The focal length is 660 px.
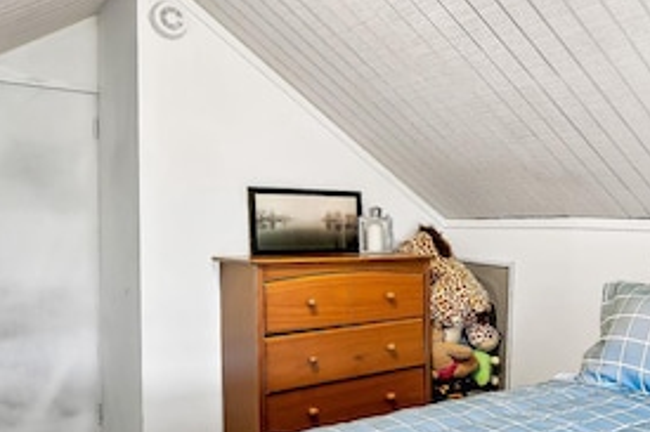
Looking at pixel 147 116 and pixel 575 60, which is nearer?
pixel 575 60

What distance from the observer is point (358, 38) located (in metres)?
2.67

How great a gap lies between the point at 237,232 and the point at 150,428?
0.91 metres

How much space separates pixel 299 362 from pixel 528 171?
1230mm

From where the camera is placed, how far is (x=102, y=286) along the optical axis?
3.60 meters

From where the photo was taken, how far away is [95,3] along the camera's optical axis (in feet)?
11.3

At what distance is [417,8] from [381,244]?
1.28 m

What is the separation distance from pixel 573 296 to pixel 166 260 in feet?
5.75

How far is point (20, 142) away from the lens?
3.50 m

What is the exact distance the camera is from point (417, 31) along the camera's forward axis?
2.41 metres

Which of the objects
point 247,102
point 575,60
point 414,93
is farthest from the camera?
point 247,102

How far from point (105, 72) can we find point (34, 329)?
127 centimetres

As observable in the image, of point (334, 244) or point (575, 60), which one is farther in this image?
point (334, 244)

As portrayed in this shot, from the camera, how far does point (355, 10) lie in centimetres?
253

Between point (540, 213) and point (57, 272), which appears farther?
point (57, 272)

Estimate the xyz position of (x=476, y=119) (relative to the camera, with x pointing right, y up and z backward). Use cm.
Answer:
(62, 39, -263)

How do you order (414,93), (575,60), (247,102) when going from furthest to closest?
(247,102) > (414,93) > (575,60)

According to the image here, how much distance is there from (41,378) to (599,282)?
267 cm

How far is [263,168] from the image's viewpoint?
3.25 metres

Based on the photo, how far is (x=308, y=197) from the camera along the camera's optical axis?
3313 mm

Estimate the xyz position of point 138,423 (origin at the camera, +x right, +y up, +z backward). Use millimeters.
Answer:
(-755, -889, -2990)

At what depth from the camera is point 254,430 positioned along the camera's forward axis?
2.67 meters

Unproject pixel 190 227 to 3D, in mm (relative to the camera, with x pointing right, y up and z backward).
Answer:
(-547, -62, -3073)
